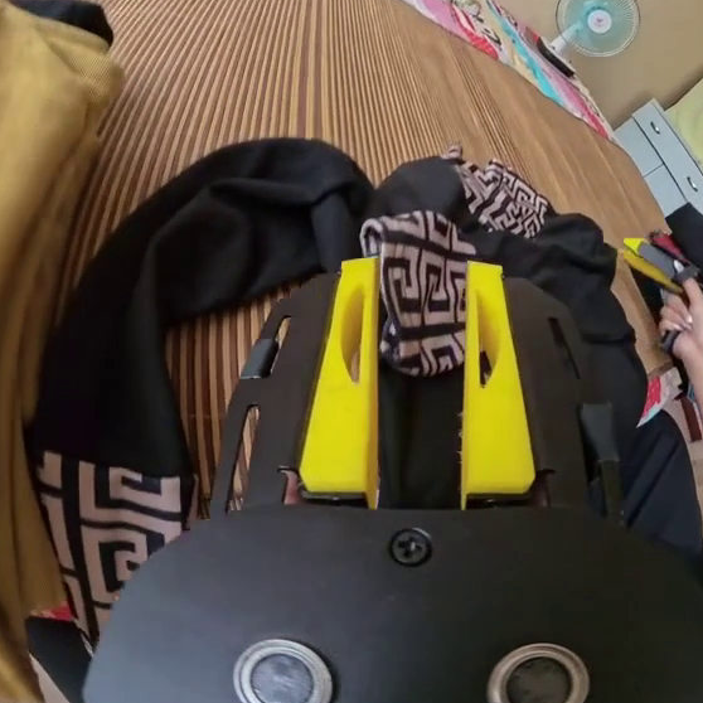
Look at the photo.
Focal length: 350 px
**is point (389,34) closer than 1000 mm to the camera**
Yes

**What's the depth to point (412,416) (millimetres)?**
Around 267 mm.

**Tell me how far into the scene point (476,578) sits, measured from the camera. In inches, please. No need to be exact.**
The camera is 2 in from point (476,578).

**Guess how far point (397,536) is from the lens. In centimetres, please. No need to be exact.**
6 cm from the camera.

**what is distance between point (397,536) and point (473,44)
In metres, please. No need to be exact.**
They're about 1.04 m apart.

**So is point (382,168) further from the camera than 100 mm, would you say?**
Yes

